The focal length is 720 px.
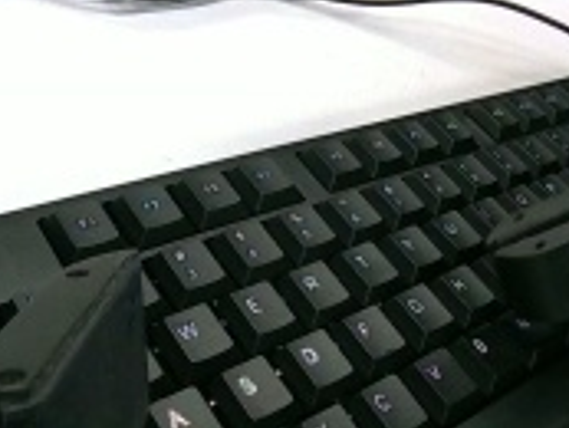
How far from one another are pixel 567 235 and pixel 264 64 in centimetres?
16.7

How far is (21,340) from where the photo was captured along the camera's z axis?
3.08 inches

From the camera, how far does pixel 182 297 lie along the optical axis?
0.588 feet

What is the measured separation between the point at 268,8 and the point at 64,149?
0.15 metres

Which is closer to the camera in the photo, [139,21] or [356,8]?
[139,21]

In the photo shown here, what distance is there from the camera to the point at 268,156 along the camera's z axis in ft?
0.76

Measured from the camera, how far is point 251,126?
27.4cm

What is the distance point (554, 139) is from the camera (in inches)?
11.06

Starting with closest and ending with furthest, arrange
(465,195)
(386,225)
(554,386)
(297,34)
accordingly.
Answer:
1. (554,386)
2. (386,225)
3. (465,195)
4. (297,34)

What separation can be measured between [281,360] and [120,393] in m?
0.09

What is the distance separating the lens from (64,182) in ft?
0.74

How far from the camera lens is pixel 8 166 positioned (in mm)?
226

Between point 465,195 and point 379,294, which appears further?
point 465,195

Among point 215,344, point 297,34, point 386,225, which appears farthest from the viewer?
point 297,34

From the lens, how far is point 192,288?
0.18m

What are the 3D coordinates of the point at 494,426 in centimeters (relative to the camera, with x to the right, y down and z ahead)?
(5.4, 5.4, 17.7)

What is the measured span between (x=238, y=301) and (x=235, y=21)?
0.18m

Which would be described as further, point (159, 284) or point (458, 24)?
point (458, 24)

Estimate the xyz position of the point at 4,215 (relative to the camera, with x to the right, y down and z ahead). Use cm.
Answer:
(-7.1, 0.1, 18.5)

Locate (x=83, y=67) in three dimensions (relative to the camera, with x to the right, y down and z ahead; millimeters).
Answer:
(-75, -54, 272)

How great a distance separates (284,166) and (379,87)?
107 mm

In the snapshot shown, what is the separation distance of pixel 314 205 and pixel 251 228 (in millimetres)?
26

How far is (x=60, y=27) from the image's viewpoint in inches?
11.32
